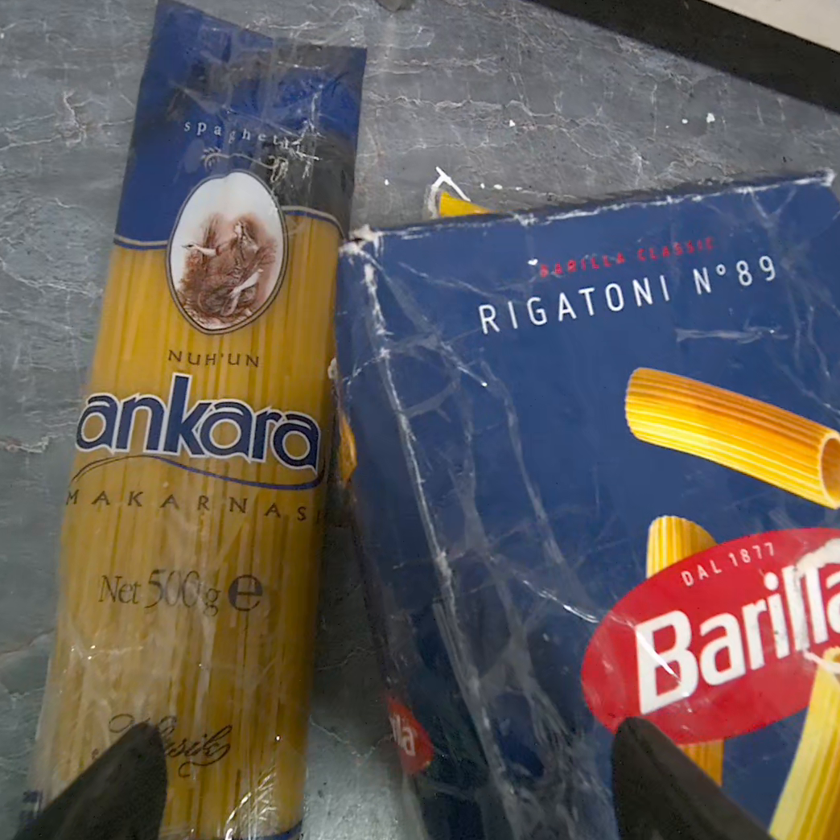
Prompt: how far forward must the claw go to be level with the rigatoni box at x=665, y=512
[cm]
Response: 4.2 centimetres.

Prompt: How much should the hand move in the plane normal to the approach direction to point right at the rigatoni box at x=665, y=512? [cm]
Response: Right by 6.3 centimetres, up by 2.2 centimetres.

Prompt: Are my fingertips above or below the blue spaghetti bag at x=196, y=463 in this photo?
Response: Below.

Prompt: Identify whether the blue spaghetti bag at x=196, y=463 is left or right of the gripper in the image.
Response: Left.

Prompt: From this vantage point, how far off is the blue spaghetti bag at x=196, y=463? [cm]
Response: 15.8 centimetres.

